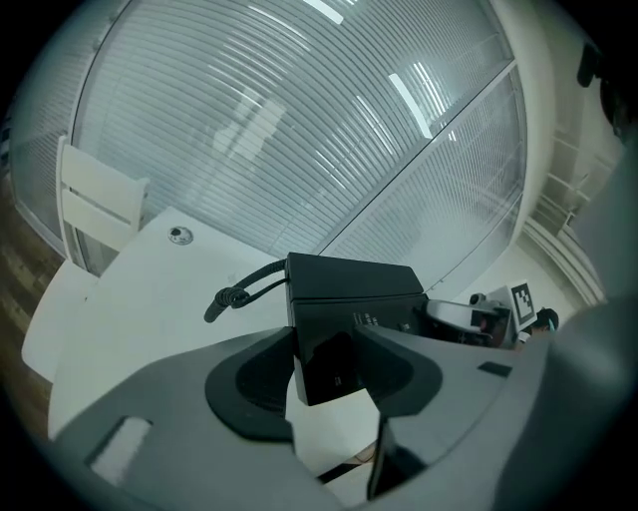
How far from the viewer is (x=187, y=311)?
213mm

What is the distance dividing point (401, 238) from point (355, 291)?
2.068 ft

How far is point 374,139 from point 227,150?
0.401 m

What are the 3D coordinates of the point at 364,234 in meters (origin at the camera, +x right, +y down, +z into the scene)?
(0.174, -0.082, 0.576)

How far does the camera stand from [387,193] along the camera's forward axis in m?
0.466

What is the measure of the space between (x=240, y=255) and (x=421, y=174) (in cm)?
66.7

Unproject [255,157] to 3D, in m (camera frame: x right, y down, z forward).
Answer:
(-0.168, -0.256, 0.336)

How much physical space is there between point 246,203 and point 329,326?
17.26 inches

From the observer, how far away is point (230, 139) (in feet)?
0.947

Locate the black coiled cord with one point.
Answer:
(236, 292)

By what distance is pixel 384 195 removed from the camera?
469 millimetres

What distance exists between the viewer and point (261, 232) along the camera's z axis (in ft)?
1.588

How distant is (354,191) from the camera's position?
0.458 m

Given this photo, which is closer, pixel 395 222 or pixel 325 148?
pixel 325 148

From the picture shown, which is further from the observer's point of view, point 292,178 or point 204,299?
point 292,178

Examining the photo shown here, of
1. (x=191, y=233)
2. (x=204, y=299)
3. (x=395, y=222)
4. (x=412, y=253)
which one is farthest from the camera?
(x=412, y=253)

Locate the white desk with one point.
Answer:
(139, 309)

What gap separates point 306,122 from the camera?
30.4 cm

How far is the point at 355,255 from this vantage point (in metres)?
0.641
